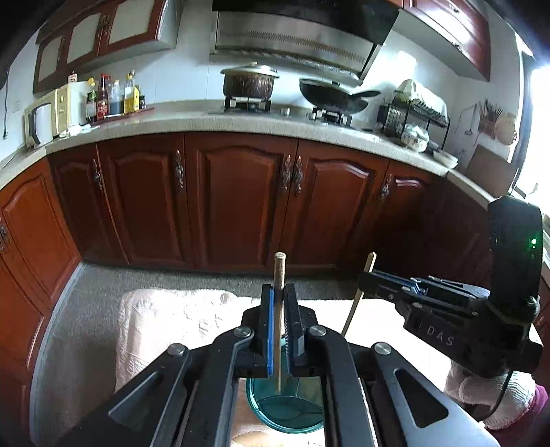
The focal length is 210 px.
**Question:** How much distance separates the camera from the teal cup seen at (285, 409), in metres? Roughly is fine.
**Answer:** 0.20 metres.

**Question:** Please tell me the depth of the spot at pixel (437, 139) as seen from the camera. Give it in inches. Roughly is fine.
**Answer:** 41 inches.

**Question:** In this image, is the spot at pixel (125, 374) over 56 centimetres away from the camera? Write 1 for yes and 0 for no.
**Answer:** 0

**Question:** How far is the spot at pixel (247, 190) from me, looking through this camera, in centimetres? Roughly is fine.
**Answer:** 78 centimetres.

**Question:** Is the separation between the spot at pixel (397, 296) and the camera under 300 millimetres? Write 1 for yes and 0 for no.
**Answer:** 1

